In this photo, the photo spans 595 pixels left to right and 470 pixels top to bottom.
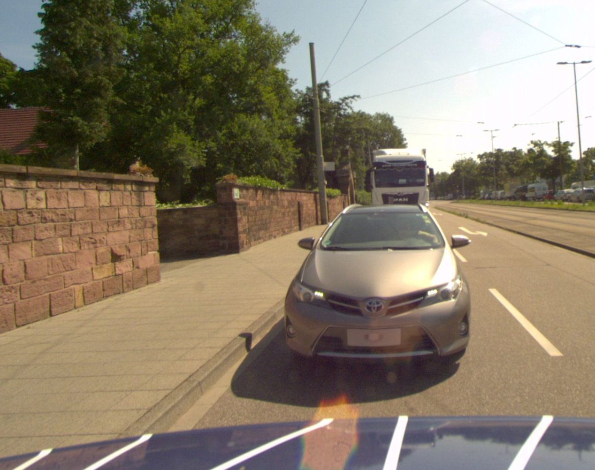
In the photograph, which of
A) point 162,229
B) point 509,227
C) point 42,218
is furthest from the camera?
point 509,227

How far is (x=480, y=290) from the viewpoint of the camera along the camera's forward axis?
23.2ft

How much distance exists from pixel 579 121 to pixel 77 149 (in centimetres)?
2772

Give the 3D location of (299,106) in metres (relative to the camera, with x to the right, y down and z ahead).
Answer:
(0.55, -11.13, 37.37)

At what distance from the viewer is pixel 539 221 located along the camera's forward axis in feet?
65.0

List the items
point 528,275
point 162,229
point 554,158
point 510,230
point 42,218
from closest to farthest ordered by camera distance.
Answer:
1. point 42,218
2. point 528,275
3. point 162,229
4. point 510,230
5. point 554,158

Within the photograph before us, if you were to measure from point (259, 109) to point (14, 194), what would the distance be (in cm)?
3327

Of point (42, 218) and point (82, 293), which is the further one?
point (82, 293)

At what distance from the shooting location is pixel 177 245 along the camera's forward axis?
14223 mm

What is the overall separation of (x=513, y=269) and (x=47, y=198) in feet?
26.9

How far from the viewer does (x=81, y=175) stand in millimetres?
16175

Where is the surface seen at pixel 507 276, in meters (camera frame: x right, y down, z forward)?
(4.24, 0.87, 7.96)

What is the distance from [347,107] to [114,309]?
3344 centimetres

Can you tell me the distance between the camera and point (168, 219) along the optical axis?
14.2m

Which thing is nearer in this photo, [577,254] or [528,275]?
[528,275]

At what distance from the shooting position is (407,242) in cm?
551

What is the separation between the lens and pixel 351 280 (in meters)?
4.05

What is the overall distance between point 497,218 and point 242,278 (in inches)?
810

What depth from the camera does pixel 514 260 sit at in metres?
9.70

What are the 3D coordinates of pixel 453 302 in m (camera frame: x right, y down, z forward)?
(1.42, 0.62, 3.69)

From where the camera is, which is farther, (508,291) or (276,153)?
(276,153)

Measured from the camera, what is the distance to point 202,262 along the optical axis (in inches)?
511

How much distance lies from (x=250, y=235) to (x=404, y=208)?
675 centimetres
